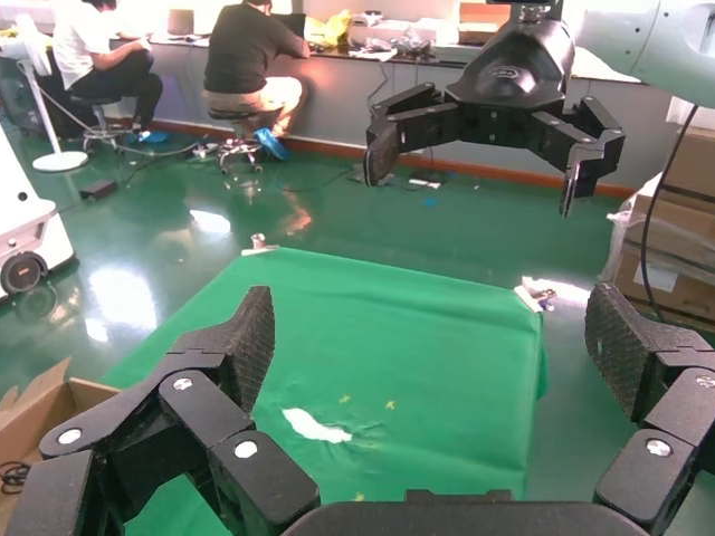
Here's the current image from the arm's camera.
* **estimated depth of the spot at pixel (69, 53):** 3.48 metres
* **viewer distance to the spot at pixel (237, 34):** 3.02 metres
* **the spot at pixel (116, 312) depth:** 2.14 metres
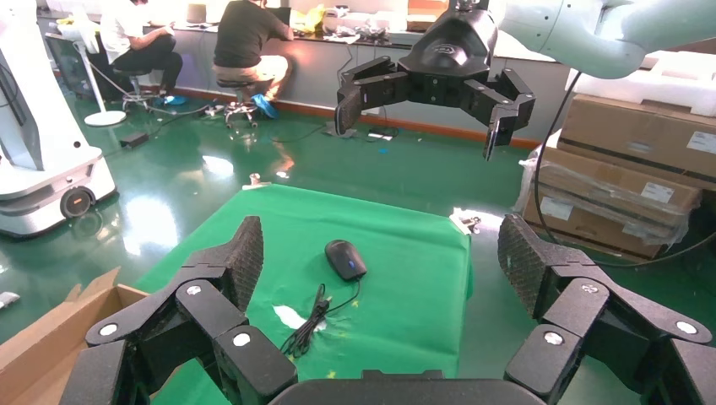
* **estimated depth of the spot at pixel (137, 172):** 2.58 metres
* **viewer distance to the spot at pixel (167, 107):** 3.68 metres
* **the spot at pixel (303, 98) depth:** 3.56 metres
